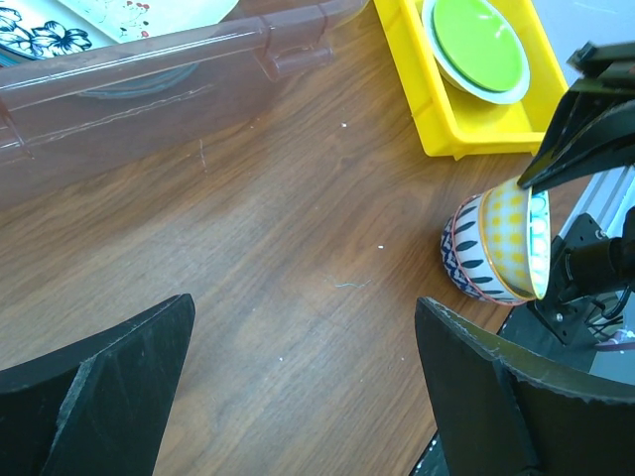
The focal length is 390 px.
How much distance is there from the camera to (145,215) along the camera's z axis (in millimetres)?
313

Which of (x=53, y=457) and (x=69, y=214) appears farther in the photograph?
(x=69, y=214)

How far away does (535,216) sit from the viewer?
1.232 ft

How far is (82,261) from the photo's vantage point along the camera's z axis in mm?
286

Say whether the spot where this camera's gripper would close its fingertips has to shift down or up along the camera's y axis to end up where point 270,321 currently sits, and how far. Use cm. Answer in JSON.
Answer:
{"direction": "down", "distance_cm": 4.4}

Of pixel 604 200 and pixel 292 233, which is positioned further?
pixel 604 200

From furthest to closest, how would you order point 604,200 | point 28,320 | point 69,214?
1. point 604,200
2. point 69,214
3. point 28,320

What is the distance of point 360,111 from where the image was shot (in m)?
0.440

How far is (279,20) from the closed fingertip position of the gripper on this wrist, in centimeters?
16.7

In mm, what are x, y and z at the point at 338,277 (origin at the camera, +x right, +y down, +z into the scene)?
(14, 34, 368)

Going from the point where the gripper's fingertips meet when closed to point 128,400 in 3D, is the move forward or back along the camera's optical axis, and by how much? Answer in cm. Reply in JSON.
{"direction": "back", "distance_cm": 5.0}

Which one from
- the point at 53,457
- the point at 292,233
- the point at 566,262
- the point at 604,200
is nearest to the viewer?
the point at 53,457

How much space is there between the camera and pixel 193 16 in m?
0.316

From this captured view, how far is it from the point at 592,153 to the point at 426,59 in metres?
0.221

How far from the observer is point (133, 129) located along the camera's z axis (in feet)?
0.839

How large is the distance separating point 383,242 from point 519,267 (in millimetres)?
131

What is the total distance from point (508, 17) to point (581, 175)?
1.336 ft

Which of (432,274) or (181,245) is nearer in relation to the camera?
(181,245)

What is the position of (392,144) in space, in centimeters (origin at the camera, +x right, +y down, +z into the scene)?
(7.9, -11.1, 44.5)

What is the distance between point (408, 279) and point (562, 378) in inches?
13.00

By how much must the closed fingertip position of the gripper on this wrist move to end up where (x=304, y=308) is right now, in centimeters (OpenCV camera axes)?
(-0.9, 3.6, 19.7)

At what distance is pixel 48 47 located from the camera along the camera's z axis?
0.894 ft

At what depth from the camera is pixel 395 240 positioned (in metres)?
0.407

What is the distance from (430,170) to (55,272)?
0.383 meters

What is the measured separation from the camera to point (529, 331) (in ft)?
1.451

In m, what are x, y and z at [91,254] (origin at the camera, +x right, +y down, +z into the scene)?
(-0.175, 0.010, 0.290)

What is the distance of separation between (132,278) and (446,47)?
0.435 meters
